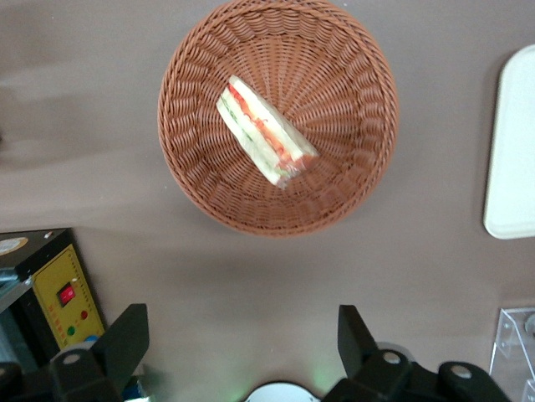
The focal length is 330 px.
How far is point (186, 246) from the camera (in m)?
0.525
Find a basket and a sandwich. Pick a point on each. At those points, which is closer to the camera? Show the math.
Basket: pixel (209, 193), depth ~ 44.6 cm
Sandwich: pixel (263, 134), depth ~ 35.2 cm
Compare the depths: 35.2 < 44.6
Answer: sandwich
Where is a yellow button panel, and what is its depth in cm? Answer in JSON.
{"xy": [63, 297], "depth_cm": 48.4}
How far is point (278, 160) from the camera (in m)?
0.337
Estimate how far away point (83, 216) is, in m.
0.512
